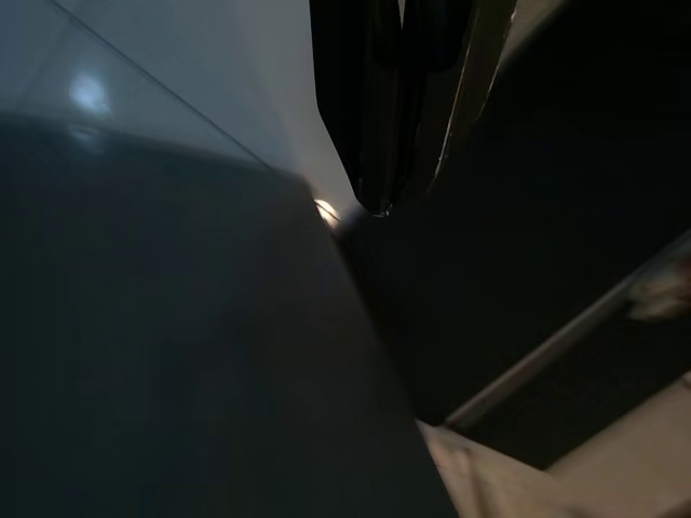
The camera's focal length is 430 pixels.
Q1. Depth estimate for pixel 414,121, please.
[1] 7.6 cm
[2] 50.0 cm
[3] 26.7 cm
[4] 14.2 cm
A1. 1

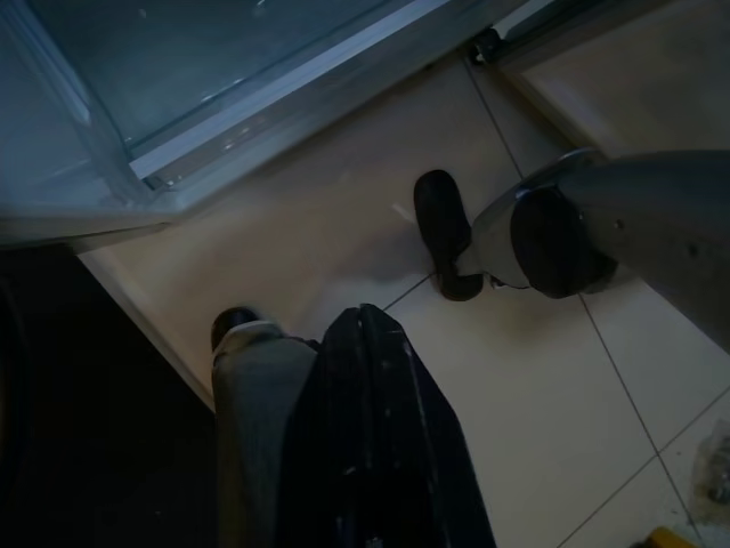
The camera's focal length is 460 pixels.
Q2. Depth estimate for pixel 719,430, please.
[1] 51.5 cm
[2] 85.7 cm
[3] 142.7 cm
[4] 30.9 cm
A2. 2

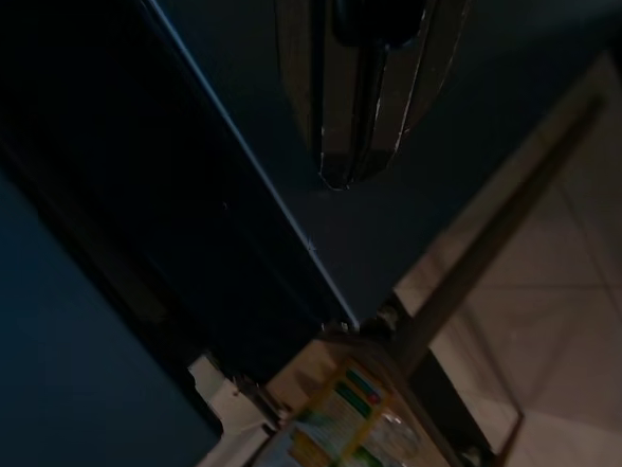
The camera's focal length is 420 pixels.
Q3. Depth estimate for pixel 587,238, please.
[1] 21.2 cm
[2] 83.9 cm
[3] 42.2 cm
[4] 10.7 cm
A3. 2

